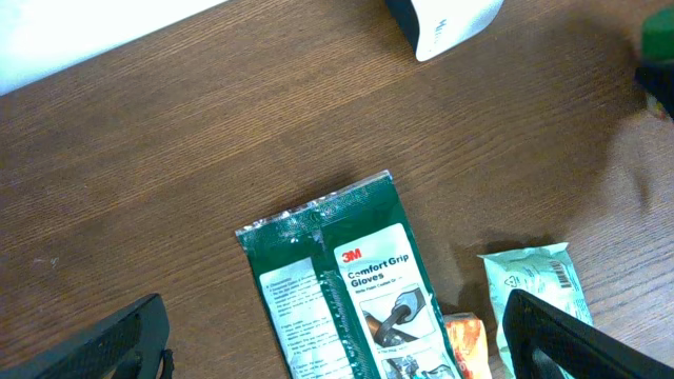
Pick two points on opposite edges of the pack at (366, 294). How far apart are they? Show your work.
Physical span ≈ 13.2 cm
Edges: (275, 329), (425, 273)
Span in pixels = √((425 − 275)² + (329 − 273)²) = 160 px
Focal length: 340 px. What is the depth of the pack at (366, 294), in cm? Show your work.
Depth = focal length × physical span / span in pixels = 340 × 13.2 / 160 = 28.1 cm
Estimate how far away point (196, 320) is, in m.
0.29
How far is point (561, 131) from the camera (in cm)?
32.0
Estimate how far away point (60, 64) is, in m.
0.32
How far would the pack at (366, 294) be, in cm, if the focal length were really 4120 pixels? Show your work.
Depth = focal length × physical span / span in pixels = 4120 × 13.2 / 160 = 339.9 cm
